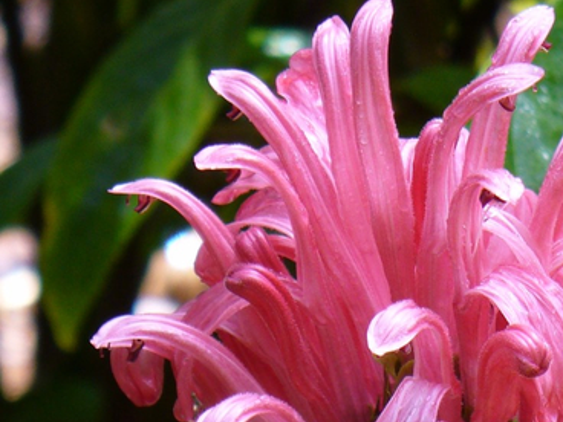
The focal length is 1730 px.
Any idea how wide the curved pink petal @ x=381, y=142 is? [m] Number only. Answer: 0.006
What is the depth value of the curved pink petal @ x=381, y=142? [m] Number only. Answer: 0.272
